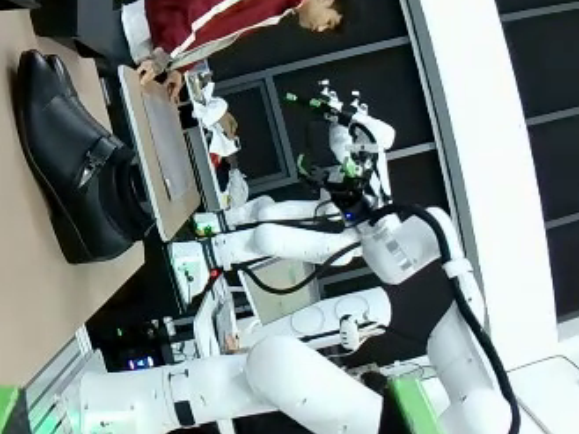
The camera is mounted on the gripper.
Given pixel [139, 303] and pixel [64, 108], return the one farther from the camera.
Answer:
pixel [139, 303]
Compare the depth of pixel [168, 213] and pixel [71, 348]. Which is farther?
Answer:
pixel [168, 213]
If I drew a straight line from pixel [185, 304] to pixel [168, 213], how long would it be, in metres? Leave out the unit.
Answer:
0.34
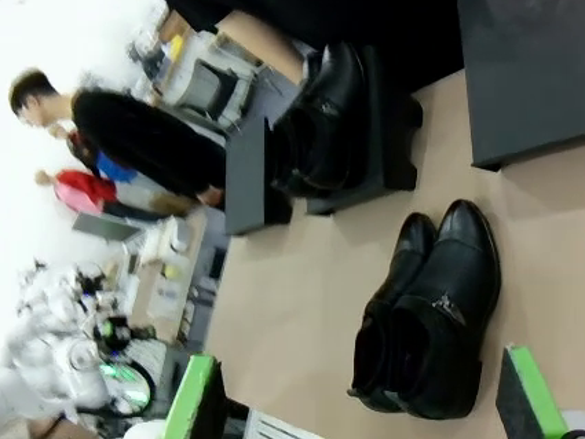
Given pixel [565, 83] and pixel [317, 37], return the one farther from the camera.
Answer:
pixel [317, 37]
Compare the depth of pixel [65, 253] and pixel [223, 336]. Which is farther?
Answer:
pixel [65, 253]
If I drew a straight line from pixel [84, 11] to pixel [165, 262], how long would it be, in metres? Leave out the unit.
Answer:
3.73
